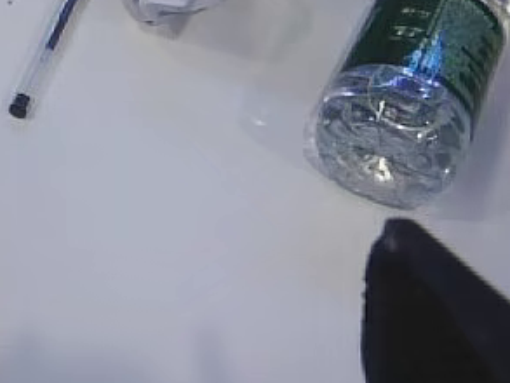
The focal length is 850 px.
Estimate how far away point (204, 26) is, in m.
0.43
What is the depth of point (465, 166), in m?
0.38
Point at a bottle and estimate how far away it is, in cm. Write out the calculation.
Position in the image: (420, 53)
Edge pixels: (365, 17), (491, 80)
Span in the image = sqrt((491 - 365)**2 + (80 - 17)**2) = 141 px
Physical span ~ 5.8 cm
Distance = focal length * physical span / span in the image = 850 * 5.8 / 141 = 35.0 cm
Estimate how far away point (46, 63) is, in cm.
40.9
